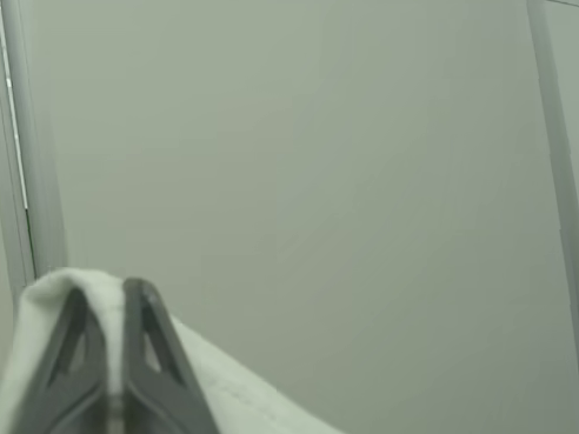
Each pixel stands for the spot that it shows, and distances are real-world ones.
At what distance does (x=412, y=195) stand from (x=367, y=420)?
366mm

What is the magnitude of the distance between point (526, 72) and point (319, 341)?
29.27 inches

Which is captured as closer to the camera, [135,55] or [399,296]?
[135,55]

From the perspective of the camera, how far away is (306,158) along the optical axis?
2.921 feet

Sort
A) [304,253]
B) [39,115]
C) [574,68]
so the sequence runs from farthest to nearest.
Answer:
[574,68] > [304,253] > [39,115]

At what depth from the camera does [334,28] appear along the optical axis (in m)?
0.967

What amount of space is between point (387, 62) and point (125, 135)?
0.501m

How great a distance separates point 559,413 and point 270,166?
74.0 cm

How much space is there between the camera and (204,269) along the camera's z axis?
2.455 ft

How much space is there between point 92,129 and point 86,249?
14.9cm

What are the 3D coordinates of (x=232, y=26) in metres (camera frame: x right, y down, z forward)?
(-0.081, -0.269, 0.841)

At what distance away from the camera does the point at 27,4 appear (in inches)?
25.51

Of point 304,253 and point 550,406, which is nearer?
point 304,253

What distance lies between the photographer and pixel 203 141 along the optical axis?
2.557 feet

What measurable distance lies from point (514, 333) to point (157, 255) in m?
0.705

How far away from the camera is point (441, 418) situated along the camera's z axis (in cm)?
98.3

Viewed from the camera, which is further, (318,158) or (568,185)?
(568,185)

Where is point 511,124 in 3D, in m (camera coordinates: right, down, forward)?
(0.395, -0.169, 1.224)

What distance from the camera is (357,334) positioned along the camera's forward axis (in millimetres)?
898

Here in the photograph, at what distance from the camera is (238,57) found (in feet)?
2.751

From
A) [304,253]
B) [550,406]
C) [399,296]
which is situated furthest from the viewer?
[550,406]

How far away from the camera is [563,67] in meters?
1.313

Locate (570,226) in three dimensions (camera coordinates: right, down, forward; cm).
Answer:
(52.4, 2.2, 128.7)
